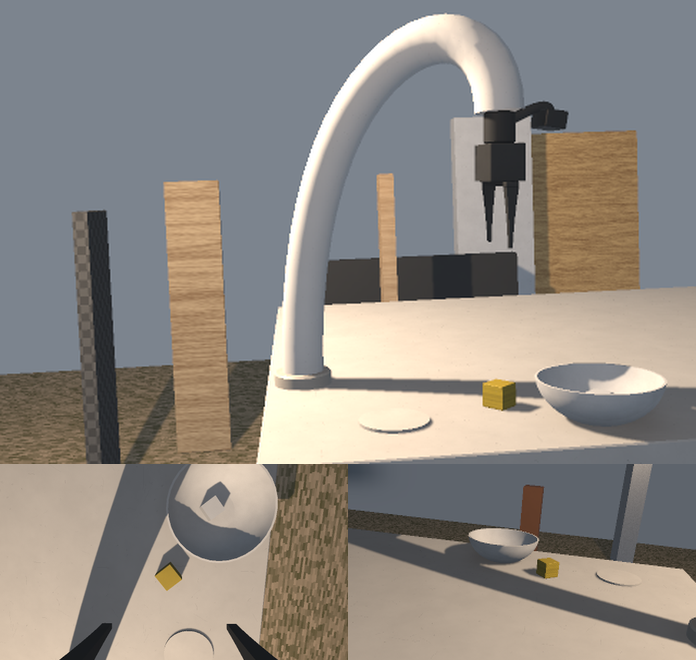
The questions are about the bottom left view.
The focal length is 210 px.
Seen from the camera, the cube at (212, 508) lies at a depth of 32.8 centimetres.
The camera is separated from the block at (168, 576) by 34.1 centimetres.
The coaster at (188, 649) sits 38.7 centimetres from the camera.
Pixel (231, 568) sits 37.0 centimetres from the camera.
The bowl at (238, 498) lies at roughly 34.9 centimetres from the camera.
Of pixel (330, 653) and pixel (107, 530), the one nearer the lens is pixel (107, 530).
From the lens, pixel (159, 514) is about 35.9 centimetres away.
